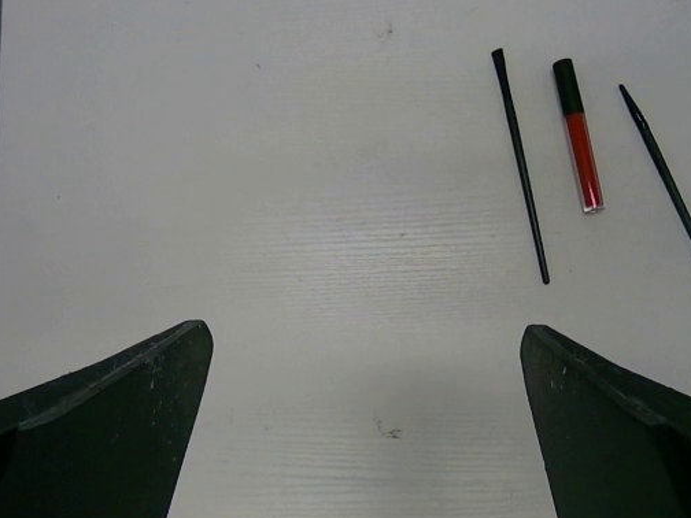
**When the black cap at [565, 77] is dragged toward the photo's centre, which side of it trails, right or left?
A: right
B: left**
A: right

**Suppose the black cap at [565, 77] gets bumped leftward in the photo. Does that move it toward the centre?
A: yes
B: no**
A: yes

